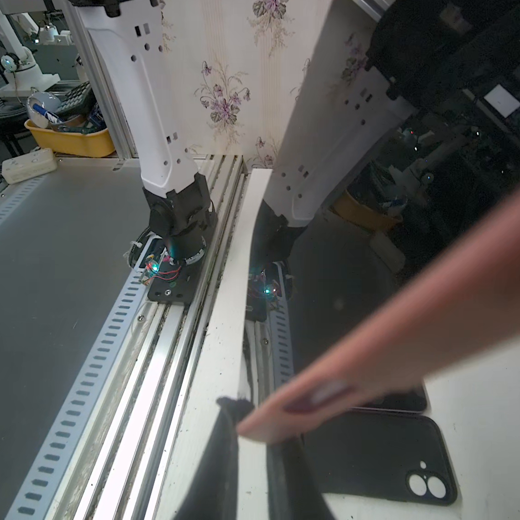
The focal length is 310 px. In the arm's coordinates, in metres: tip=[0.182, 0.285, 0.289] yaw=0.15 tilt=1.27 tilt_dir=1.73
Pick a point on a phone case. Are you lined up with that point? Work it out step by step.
Phone case: pixel (377, 454)
Going straight down, the gripper lands: below the picture
Offset right in the picture ≈ 0.122 m
Offset up in the picture ≈ 0.054 m
Picture right, in the arm's axes = (cos(yaw), sin(yaw)) = (cos(0.15), sin(0.15)) = (0.989, 0.149)
Picture up, in the arm's axes = (-sin(yaw), cos(yaw)) = (-0.149, 0.989)
Move = offset right × picture right + offset up × picture up = 0.122 × (0.989, 0.149) + 0.054 × (-0.149, 0.989) = (0.113, 0.072) m
Goal = tip + move = (0.182, 0.285) + (0.113, 0.072) = (0.295, 0.357) m
Length of the move = √(0.113² + 0.072²) = 0.134 m
Lined up (within 0.02 m)? 0.134 ≥ 0.02, so no
